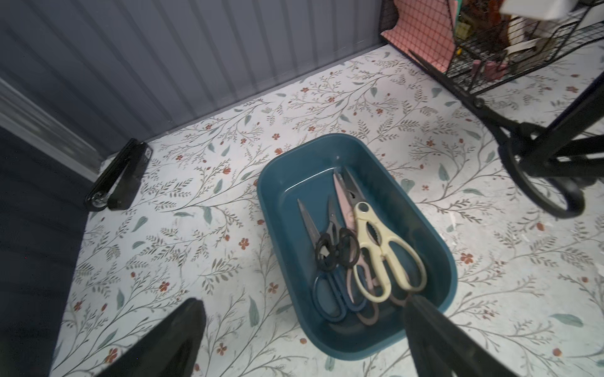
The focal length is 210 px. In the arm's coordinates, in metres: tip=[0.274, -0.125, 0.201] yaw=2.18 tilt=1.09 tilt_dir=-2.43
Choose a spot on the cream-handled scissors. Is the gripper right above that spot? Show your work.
Cream-handled scissors: at (382, 254)
Spot straight below the gripper: (332, 330)
Gap right in the picture ≈ 0.070 m
Gap up in the picture ≈ 0.073 m
Picture right, in the arm's axes = (cos(yaw), sin(yaw)) = (cos(2.18), sin(2.18)) = (-0.572, 0.820)
Picture up, in the arm's axes = (-sin(yaw), cos(yaw)) = (-0.820, -0.572)
Move = gap right × picture right + gap up × picture up = 0.070 × (-0.572, 0.820) + 0.073 × (-0.820, -0.572) = (-0.100, 0.016) m
Goal = tip + move = (0.274, -0.125) + (-0.100, 0.016) = (0.174, -0.109) m
Distance to move = √((-0.100)² + 0.016²) = 0.101 m
Lined up (within 0.02 m)? 0.101 ≥ 0.02, so no
